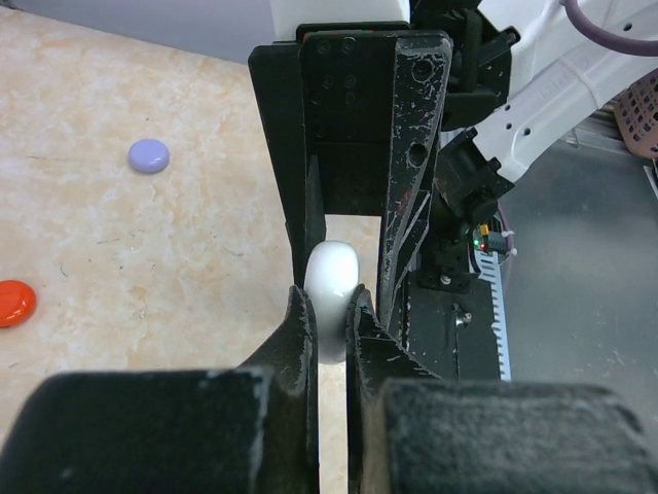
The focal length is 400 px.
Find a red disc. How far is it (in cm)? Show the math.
Pixel: (16, 295)
Endpoints: (17, 281), (17, 323)
Apparent size = 323 − 281 = 42 px
Physical size ≈ 4.3 cm
Depth = focal length × physical size ÷ apparent size = 400 × 4.3 ÷ 42 = 41.0 cm
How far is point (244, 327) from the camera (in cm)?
44.2
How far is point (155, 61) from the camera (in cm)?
63.1
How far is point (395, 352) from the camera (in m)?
0.089
